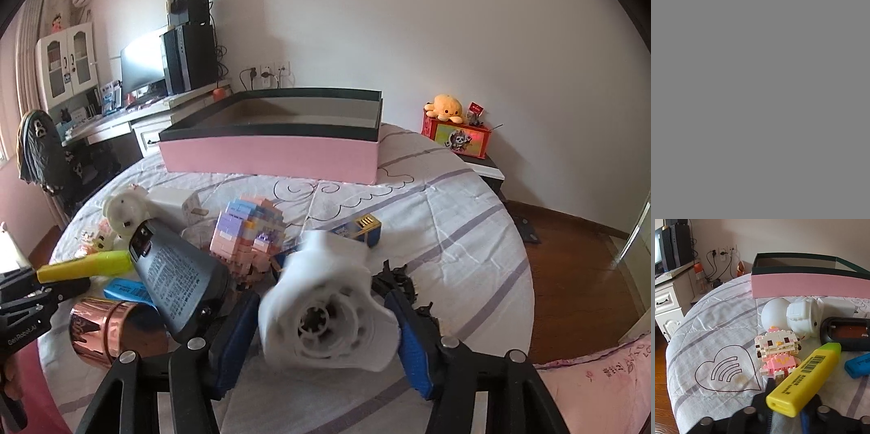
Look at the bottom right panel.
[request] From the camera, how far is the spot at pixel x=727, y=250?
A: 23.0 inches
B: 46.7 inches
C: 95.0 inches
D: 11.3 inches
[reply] B
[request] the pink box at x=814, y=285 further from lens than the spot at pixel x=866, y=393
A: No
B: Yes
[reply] B
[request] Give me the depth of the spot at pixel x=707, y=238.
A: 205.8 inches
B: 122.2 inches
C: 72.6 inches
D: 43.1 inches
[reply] D
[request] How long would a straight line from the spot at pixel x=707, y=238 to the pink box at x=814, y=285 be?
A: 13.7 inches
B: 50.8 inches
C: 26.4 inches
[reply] B
